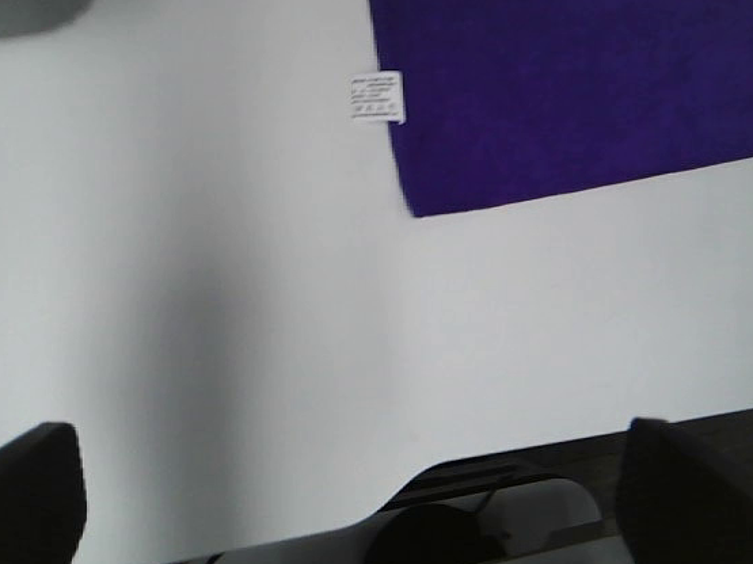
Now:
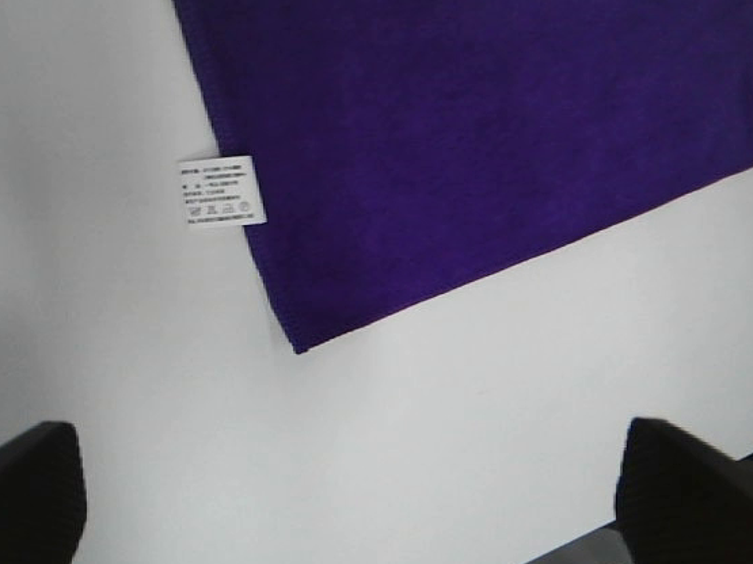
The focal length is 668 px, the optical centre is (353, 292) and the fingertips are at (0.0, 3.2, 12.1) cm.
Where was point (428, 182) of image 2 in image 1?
[526, 114]
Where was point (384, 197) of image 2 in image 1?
[491, 119]
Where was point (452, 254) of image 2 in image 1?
[539, 171]
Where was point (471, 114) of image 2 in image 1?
[566, 68]
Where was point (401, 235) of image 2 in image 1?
[500, 149]
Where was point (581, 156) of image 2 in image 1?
[652, 114]
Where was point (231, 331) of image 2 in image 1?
[370, 195]
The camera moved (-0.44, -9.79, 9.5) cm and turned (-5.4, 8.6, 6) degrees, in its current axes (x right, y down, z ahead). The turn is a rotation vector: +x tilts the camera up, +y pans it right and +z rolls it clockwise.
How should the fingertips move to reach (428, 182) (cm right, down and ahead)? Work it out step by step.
Same point in image 1: (526, 114)
Lens distortion: small
With the camera's turn undone = (526, 114) rotated by (5.4, -8.6, -6) degrees = (403, 38)
Disparity in y = 38 − 182 = -144 px
Pixels from centre = 38 − 292 = -254 px
Depth = (focal length × move down − pixels from centre × move ahead) / disparity = (668 × (-9.79) − (-254) × 9.5) / (-144) = (-6539.72 − (-2413)) / (-144) = -4126.72 / (-144) = 28.7 cm
Right of the camera = (x − centre x) × depth / focal length = (428 − 353) × 28.7 / 668 = 3.2 cm
Down from the camera = (y − centre y) × depth / focal length = (182 − 292) × 28.7 / 668 = -4.7 cm
From the fingertips = (right, down, depth) − fingertips = (3.2, -4.7, 28.7) − (0.0, 3.2, 12.1) = (3.2, -7.9, 16.6) cm
Is that point where the fingertips would close? no
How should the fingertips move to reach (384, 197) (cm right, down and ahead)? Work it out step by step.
Same point in image 1: (491, 119)
Lens distortion: small
With the camera's turn undone = (491, 119) rotated by (5.4, -8.6, -6) degrees = (369, 45)
Disparity in y = 45 − 197 = -152 px
Pixels from centre = 45 − 292 = -247 px
Depth = (focal length × move down − pixels from centre × move ahead) / disparity = (668 × (-9.79) − (-247) × 9.5) / (-152) = (-6539.72 − (-2346.5)) / (-152) = -4193.22 / (-152) = 27.6 cm
Right of the camera = (x − centre x) × depth / focal length = (384 − 353) × 27.6 / 668 = 1.3 cm
Down from the camera = (y − centre y) × depth / focal length = (197 − 292) × 27.6 / 668 = -3.9 cm
From the fingertips = (right, down, depth) − fingertips = (1.3, -3.9, 27.6) − (0.0, 3.2, 12.1) = (1.3, -7.1, 15.5) cm
Is that point where the fingertips would close? no
